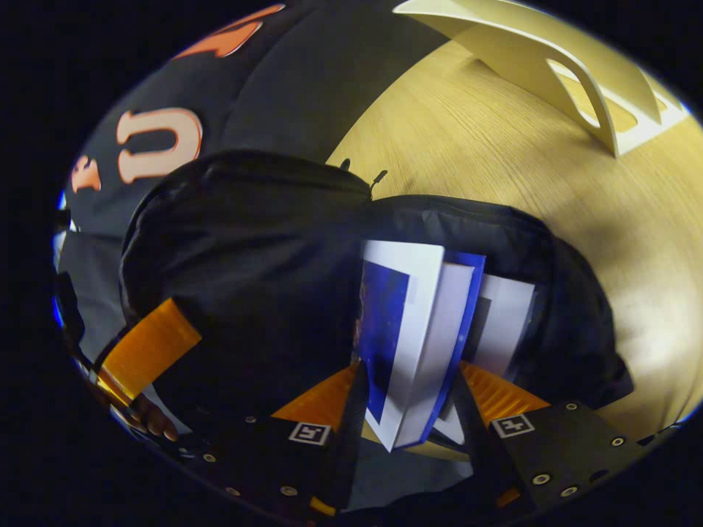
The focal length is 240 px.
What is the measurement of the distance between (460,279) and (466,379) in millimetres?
59

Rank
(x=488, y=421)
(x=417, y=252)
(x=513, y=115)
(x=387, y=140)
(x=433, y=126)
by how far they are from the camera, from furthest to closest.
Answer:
(x=387, y=140), (x=433, y=126), (x=513, y=115), (x=417, y=252), (x=488, y=421)

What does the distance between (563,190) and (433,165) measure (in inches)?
7.11

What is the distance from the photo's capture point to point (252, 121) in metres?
0.413

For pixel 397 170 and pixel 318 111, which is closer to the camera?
pixel 397 170

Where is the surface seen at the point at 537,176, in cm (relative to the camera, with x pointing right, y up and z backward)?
(16.5, 9.5, -15.1)

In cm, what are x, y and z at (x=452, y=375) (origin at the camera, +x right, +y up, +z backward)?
(5.2, -7.0, -10.6)

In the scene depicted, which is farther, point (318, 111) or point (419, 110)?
point (318, 111)

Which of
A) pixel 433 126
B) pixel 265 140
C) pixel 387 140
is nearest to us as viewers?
pixel 433 126

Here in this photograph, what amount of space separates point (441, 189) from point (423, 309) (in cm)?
21.8

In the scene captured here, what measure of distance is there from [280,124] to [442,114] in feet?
1.250

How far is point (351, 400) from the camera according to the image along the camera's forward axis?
0.088 meters

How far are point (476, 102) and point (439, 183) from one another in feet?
0.495

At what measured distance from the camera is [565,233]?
13.0 cm

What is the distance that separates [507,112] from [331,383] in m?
0.331

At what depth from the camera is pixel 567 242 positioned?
0.423ft

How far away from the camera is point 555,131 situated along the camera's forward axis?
0.123 meters

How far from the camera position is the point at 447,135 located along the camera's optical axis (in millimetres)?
254

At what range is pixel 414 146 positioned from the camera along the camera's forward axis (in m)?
0.313

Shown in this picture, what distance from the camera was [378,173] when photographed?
0.394m

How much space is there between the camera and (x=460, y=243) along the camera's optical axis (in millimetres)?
188

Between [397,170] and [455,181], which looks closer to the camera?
[455,181]

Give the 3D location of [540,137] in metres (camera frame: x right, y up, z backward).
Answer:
(0.175, 0.147, -0.140)
